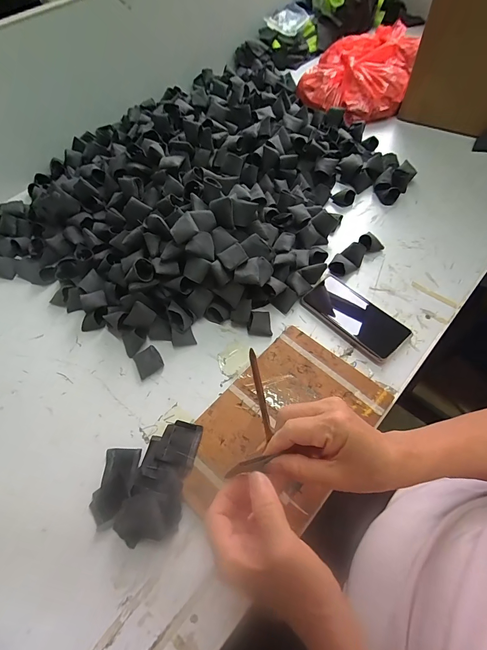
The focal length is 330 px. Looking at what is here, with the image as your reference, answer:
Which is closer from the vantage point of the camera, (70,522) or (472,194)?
(70,522)

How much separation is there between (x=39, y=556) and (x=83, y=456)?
0.11 meters

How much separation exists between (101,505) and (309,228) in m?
0.52

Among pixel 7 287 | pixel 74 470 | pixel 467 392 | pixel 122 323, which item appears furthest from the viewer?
pixel 467 392

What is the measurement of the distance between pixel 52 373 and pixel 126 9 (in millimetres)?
792

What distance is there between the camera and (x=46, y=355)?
0.52 m

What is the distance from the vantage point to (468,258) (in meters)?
0.56

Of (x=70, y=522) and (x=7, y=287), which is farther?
(x=7, y=287)

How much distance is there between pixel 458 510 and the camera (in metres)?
0.29

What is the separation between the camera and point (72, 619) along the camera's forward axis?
0.33m

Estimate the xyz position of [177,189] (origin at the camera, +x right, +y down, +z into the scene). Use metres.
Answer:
(-0.112, -0.231, 0.581)

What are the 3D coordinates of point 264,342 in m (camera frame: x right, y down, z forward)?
(0.033, 0.029, 0.500)

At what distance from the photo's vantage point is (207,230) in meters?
0.50

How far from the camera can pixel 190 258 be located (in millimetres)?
492

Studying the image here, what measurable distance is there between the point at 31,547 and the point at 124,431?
158 mm

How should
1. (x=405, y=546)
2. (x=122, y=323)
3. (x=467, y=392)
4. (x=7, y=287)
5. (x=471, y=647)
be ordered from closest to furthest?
(x=471, y=647)
(x=405, y=546)
(x=122, y=323)
(x=7, y=287)
(x=467, y=392)

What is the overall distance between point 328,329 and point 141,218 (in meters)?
0.36

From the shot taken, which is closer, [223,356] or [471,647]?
[471,647]

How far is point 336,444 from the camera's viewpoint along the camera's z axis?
23.4cm

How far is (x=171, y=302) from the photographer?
0.51 m

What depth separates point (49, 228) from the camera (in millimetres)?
647

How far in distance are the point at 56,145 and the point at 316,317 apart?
999 millimetres

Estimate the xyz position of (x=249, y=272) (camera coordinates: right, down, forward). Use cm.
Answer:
(0.9, -7.3, 47.6)
